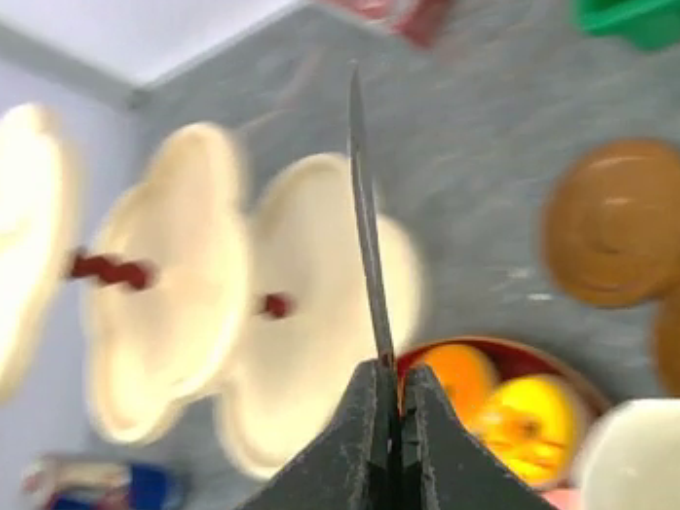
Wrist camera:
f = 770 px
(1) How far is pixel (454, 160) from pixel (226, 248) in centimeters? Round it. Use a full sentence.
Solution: As the crow flies, pixel (454, 160) to pixel (226, 248) is 19cm.
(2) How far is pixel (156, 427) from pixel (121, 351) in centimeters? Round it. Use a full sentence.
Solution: As the crow flies, pixel (156, 427) to pixel (121, 351) is 11cm.
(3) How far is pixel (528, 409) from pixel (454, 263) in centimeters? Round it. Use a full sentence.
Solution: As the crow flies, pixel (528, 409) to pixel (454, 263) is 15cm.
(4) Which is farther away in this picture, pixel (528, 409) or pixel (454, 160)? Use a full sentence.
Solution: Checking pixel (528, 409) against pixel (454, 160), the farther from the camera turns out to be pixel (454, 160).
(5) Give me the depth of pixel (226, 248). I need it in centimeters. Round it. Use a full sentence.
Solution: Pixel (226, 248) is at a depth of 52cm.
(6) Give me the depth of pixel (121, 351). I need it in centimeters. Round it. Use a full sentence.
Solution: Looking through the camera, pixel (121, 351) is about 63cm away.
